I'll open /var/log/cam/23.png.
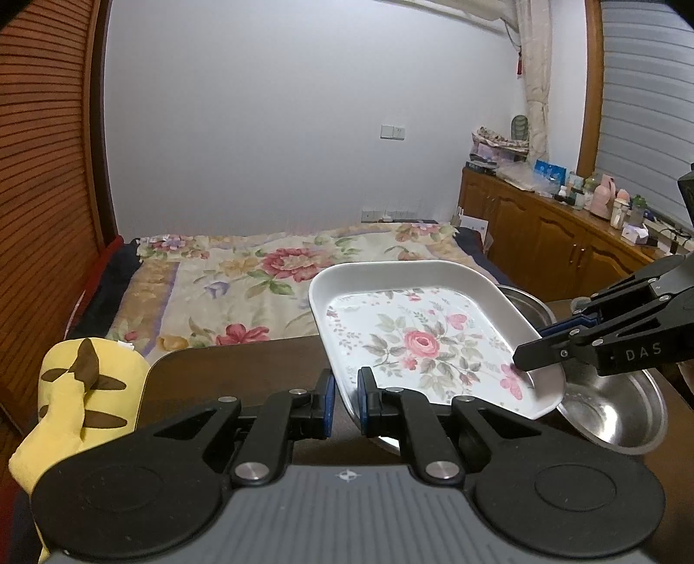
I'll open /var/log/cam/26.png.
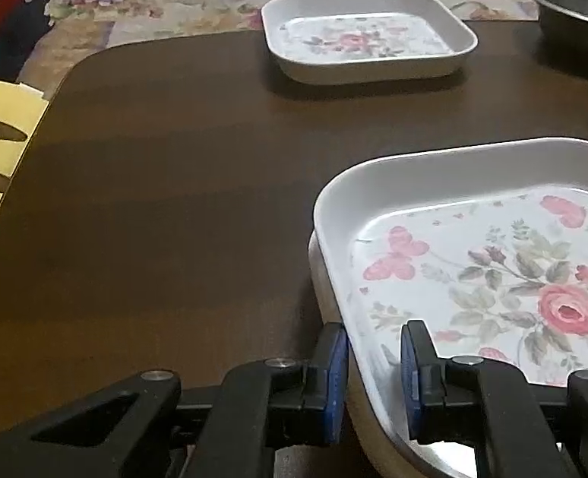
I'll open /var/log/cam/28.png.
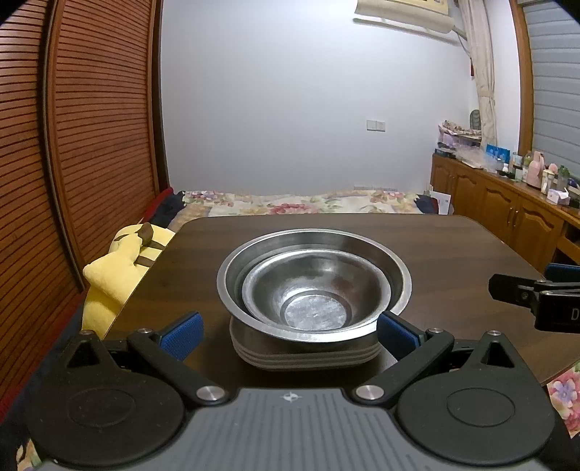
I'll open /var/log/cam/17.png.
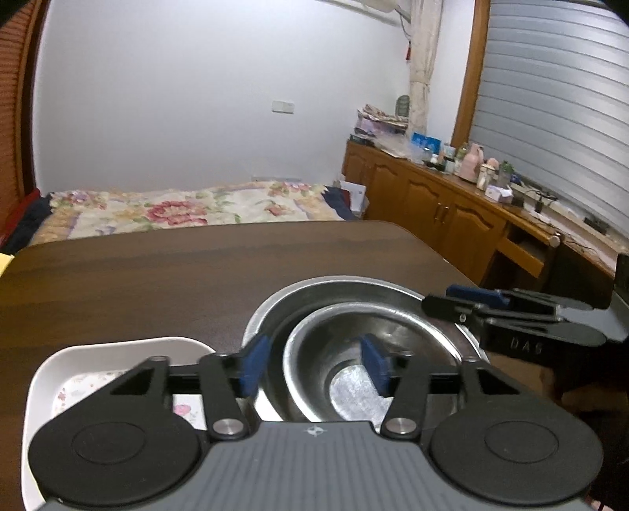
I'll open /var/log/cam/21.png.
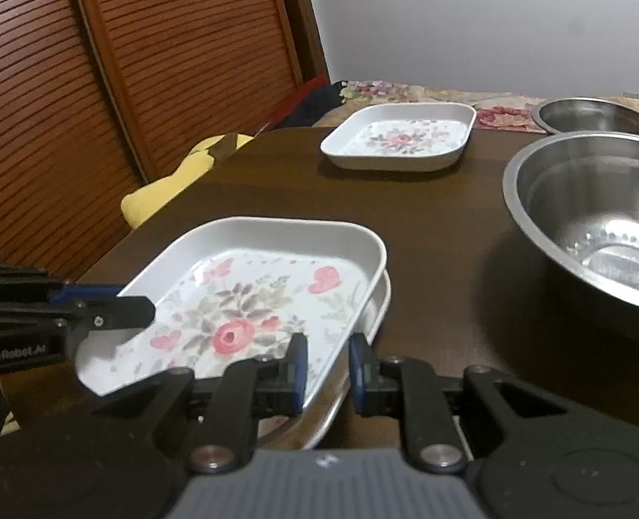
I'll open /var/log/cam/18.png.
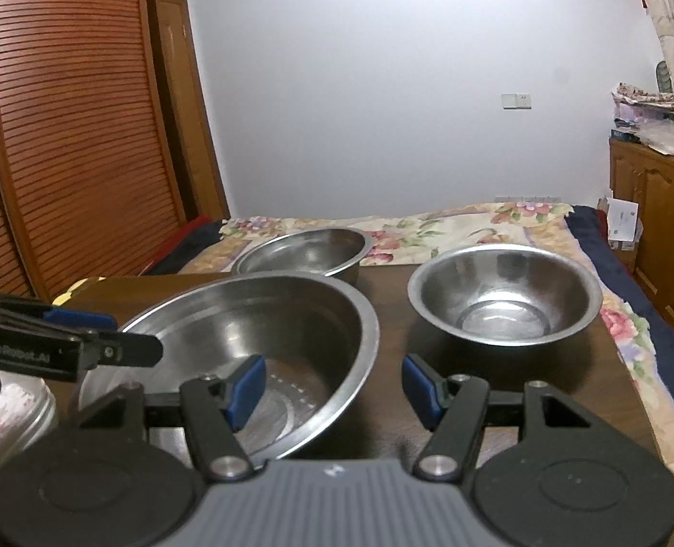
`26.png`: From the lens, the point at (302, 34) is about 1.4 feet away.
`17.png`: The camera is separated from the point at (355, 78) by 6.3 feet.
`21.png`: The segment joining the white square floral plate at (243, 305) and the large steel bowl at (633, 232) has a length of 0.8 feet.
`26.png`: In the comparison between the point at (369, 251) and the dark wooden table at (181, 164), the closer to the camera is the point at (369, 251).
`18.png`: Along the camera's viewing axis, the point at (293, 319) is 0.7 feet out.
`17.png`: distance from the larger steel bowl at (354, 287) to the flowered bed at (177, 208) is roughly 3.6 feet
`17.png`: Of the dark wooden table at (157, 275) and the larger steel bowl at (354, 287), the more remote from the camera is the dark wooden table.
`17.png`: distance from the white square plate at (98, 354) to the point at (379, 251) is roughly 1.2 feet
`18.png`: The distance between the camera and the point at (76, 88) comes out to 2.6 feet.
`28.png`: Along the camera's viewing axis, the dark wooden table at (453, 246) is 1.4 feet out.
